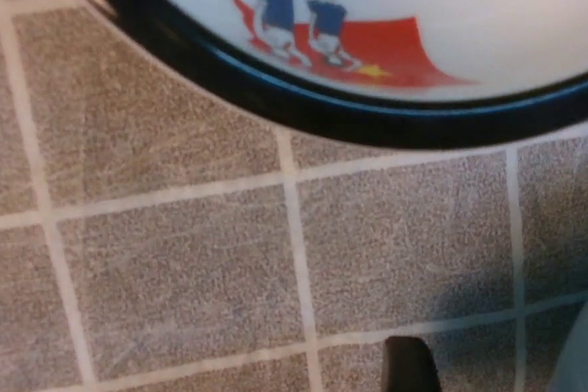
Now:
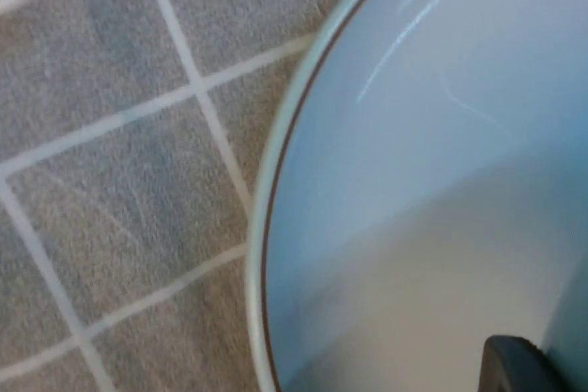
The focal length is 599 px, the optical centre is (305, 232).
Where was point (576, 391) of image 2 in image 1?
on the gripper
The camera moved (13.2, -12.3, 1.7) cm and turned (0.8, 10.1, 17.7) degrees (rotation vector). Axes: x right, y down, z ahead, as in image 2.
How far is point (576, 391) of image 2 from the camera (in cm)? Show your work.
Match in image 1: it moves with the camera, so can't triangulate
Depth ≈ 10.1 cm
